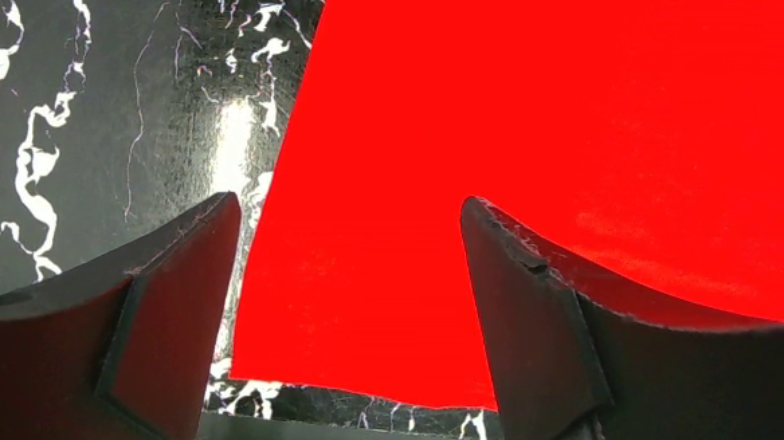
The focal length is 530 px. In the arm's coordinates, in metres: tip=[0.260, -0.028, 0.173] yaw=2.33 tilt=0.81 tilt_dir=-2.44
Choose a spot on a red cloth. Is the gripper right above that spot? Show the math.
Red cloth: at (549, 40)
Spot straight below the gripper: (335, 160)
Error right in the image ≈ 0.125 m
Error up in the image ≈ 0.073 m
Image right, in the arm's axes = (cos(yaw), sin(yaw)) = (cos(2.33), sin(2.33)) = (-0.688, 0.725)
Image up, in the arm's axes = (-sin(yaw), cos(yaw)) = (-0.725, -0.688)
Move = error right × image right + error up × image up = 0.125 × (-0.688, 0.725) + 0.073 × (-0.725, -0.688) = (-0.139, 0.040) m
Goal = tip + move = (0.260, -0.028) + (-0.139, 0.040) = (0.121, 0.012) m
Length of the move = √((-0.139)² + 0.040²) = 0.145 m
Lined up (within 0.02 m)? 0.145 ≥ 0.02, so no
